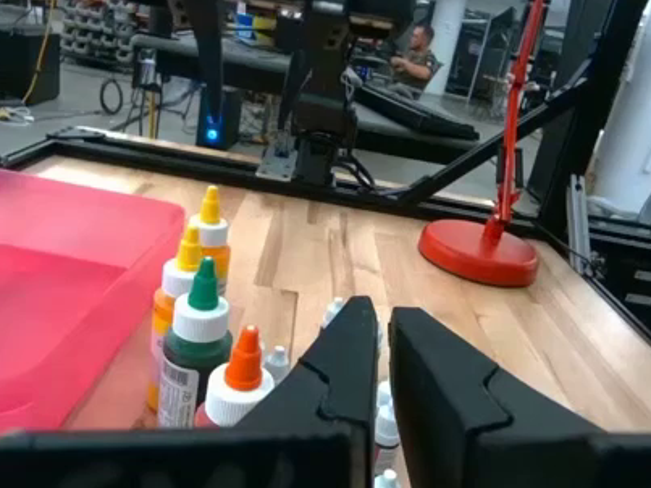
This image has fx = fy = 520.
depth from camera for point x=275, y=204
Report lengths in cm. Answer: I'd say 69.6 cm.
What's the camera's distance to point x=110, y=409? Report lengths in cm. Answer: 32.9 cm or so.
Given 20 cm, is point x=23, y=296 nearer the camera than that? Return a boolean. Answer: False
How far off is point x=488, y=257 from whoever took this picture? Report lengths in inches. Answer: Its depth is about 23.0 in.
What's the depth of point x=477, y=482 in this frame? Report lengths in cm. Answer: Approximately 5.9 cm.
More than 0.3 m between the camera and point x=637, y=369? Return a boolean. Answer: True
